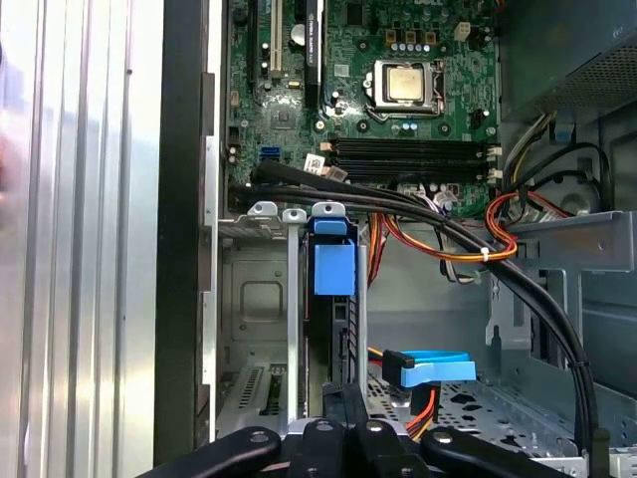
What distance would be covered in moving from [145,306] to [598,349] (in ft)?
1.210

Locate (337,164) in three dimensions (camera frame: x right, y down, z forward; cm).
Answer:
(1.6, -6.8, 34.0)

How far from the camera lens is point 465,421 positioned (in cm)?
26.7

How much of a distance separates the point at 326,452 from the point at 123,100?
366mm

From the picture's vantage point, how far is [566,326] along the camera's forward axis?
237 millimetres

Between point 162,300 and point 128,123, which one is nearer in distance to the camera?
point 162,300

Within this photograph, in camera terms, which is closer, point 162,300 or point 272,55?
point 162,300

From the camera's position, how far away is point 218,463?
9.4cm

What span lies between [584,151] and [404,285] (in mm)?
217

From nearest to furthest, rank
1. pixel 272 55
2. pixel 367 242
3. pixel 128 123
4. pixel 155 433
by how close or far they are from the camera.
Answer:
pixel 155 433 < pixel 367 242 < pixel 272 55 < pixel 128 123

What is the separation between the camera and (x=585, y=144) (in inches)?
12.51

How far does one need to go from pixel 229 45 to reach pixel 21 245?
25.5cm

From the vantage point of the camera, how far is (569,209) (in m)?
0.369

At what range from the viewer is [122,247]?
34.8cm

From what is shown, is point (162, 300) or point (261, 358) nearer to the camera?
point (162, 300)

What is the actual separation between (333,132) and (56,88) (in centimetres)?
25.6

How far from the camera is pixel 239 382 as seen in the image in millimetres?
291

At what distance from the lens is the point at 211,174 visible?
19.1cm

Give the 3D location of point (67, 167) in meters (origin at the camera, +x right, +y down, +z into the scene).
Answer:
(-0.226, -0.068, 0.350)

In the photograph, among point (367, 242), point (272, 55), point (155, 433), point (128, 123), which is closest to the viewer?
point (155, 433)

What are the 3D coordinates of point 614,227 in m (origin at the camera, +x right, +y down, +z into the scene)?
(0.171, -0.010, 0.225)

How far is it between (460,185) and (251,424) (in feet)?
0.861

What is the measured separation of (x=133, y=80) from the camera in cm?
35.9
